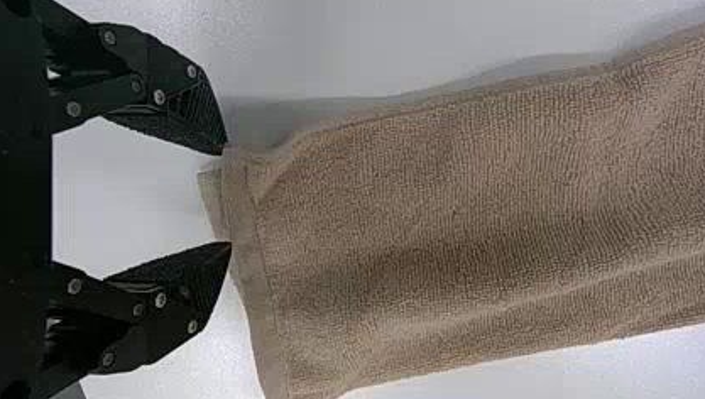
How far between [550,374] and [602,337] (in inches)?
1.61

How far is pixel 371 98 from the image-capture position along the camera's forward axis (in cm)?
18.5

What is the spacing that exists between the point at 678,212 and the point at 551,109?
0.09m

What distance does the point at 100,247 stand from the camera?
0.721 feet

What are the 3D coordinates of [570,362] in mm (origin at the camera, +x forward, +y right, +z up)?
(229, 138, -104)

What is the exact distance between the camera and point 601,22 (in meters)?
0.17

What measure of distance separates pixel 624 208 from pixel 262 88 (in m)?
0.20

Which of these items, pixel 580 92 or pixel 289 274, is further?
pixel 289 274

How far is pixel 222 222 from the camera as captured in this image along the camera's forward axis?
21.0 cm

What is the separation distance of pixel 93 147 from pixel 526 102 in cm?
22.8

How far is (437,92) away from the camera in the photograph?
7.19 inches

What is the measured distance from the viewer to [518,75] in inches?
7.01

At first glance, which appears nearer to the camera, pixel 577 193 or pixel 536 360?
pixel 577 193

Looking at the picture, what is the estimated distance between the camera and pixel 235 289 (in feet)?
0.74

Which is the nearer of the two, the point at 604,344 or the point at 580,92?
the point at 580,92

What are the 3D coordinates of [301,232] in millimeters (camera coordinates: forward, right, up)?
(211, -29, -19)

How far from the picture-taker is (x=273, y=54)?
0.18 m

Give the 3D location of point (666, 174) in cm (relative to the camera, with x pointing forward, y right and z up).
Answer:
(18.5, 16.3, 1.3)

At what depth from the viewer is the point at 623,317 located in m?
0.21

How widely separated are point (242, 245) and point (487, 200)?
13.9 cm

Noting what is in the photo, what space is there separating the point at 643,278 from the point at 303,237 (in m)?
0.20
